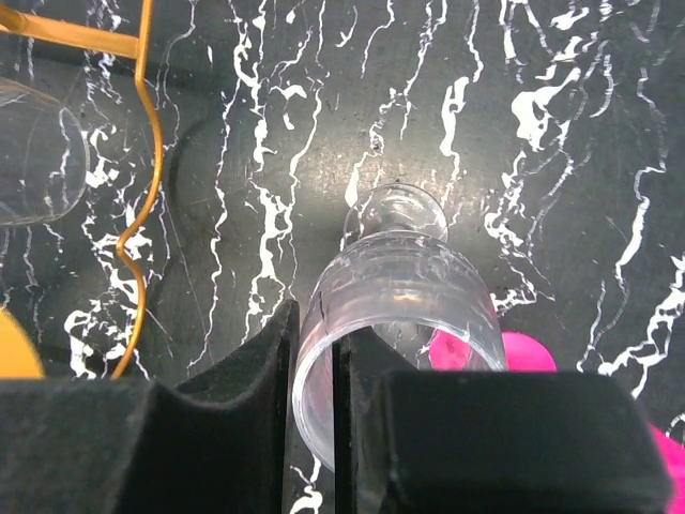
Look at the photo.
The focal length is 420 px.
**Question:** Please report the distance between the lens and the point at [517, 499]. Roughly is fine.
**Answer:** The point at [517, 499] sits about 29 millimeters away.

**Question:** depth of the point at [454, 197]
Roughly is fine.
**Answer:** 290 millimeters or so.

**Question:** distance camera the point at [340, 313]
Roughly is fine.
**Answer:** The point at [340, 313] sits about 115 millimeters away.

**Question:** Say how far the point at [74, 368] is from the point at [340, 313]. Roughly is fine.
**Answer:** It's about 293 millimeters.

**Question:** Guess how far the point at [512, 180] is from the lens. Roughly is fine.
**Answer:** Somewhere near 287 millimeters.

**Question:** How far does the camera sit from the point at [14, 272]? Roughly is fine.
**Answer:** 306 millimeters.

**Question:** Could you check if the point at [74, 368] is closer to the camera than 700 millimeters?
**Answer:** Yep.

